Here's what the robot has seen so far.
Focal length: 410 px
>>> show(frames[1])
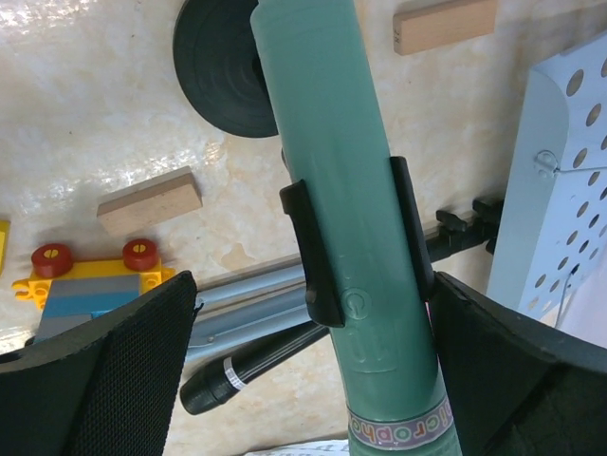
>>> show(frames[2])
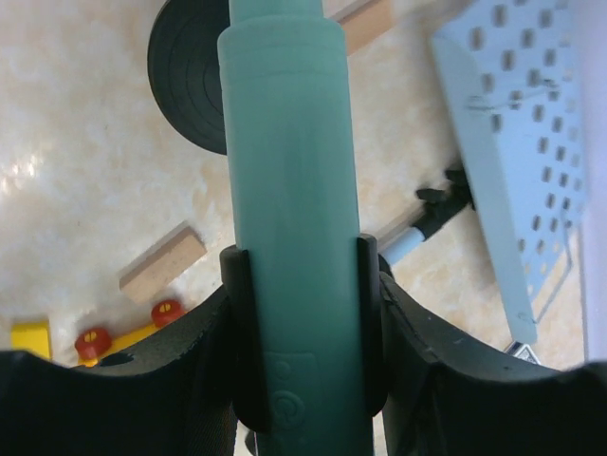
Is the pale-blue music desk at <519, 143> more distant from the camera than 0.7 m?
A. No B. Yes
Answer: A
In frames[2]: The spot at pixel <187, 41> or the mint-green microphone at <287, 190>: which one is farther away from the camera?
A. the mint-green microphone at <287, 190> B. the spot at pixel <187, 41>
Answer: B
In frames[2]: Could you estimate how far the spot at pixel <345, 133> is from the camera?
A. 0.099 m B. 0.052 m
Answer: A
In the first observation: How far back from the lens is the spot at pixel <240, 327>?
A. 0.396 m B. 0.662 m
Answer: A
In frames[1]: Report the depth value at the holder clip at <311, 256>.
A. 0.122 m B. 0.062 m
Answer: A
